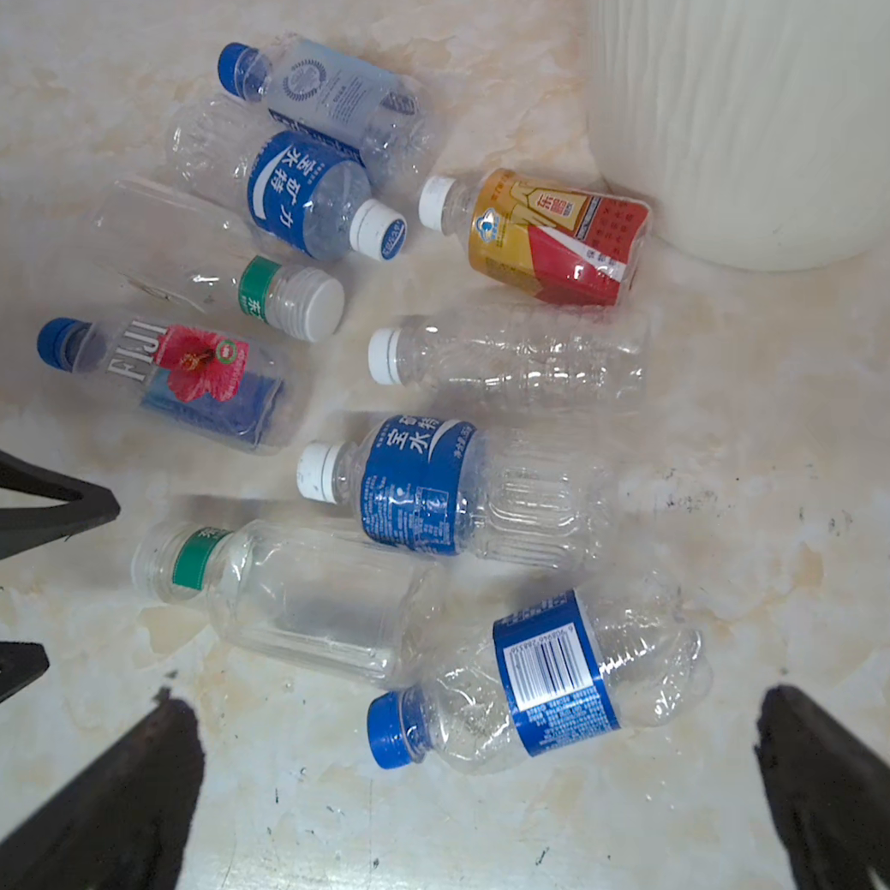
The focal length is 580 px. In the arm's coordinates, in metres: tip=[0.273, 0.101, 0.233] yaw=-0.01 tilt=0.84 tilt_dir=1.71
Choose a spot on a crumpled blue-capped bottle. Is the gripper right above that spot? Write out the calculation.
Crumpled blue-capped bottle: pixel (569, 678)
Where the gripper would land: (533, 663)
Offset right in the picture ≈ 0.015 m
Offset up in the picture ≈ -0.006 m
Picture right, in the arm's axes = (cos(yaw), sin(yaw)) = (cos(-0.01), sin(-0.01)) = (1.000, -0.010)
Picture up, in the arm's axes = (-sin(yaw), cos(yaw)) = (0.010, 1.000)
Move = offset right × picture right + offset up × picture up = 0.015 × (1.000, -0.010) + (-0.006) × (0.010, 1.000) = (0.015, -0.006) m
Goal = tip + move = (0.273, 0.101) + (0.015, -0.006) = (0.288, 0.095) m
Length of the move = √(0.015² + (-0.006)²) = 0.016 m
Lined up (within 0.02 m)? 0.016 < 0.02, so yes
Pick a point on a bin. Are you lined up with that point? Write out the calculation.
Bin: pixel (791, 82)
Where the gripper would land: (533, 663)
Offset right in the picture ≈ 0.110 m
Offset up in the picture ≈ 0.192 m
Picture right, in the arm's axes = (cos(yaw), sin(yaw)) = (cos(-0.01), sin(-0.01)) = (1.000, -0.010)
Picture up, in the arm's axes = (-sin(yaw), cos(yaw)) = (0.010, 1.000)
Move = offset right × picture right + offset up × picture up = 0.110 × (1.000, -0.010) + 0.192 × (0.010, 1.000) = (0.112, 0.191) m
Goal = tip + move = (0.273, 0.101) + (0.112, 0.191) = (0.385, 0.292) m
Length of the move = √(0.112² + 0.191²) = 0.221 m
Lined up (within 0.02 m)? 0.221 ≥ 0.02, so no
